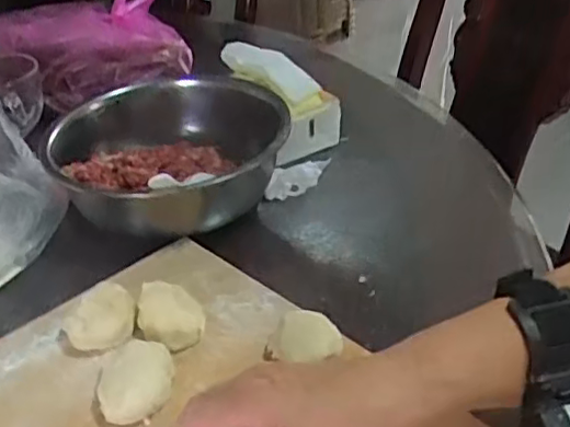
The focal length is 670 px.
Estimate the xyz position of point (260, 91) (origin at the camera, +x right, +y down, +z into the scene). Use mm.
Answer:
(-25, -119, 657)

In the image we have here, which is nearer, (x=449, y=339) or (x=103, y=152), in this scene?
(x=449, y=339)

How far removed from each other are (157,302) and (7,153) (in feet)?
1.049

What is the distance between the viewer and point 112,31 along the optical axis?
850 mm

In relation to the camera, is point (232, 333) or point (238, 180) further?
point (238, 180)

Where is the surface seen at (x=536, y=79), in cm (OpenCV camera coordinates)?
(39.9, -21.5, 113.3)

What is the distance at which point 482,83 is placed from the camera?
1.107 meters

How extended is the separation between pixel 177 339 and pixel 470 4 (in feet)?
2.703

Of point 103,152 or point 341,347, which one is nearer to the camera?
point 341,347

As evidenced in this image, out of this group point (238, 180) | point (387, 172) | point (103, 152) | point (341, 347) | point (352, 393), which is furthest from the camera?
point (387, 172)

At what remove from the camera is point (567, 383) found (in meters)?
0.354

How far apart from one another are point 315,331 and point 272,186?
0.219m

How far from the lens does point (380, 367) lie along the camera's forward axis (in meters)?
0.351

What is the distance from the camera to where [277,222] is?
24.47 inches

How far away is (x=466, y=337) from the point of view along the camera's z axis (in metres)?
0.357

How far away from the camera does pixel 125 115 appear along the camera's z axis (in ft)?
2.263

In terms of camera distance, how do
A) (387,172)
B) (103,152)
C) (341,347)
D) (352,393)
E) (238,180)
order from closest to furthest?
(352,393)
(341,347)
(238,180)
(103,152)
(387,172)

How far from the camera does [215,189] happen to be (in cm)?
53.9

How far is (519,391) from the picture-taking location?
14.01 inches

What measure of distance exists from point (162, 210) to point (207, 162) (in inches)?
4.96

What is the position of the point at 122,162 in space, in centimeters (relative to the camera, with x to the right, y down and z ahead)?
(-15.4, -4.8, 62.5)

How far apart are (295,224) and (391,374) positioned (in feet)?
0.931

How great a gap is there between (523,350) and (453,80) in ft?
2.622
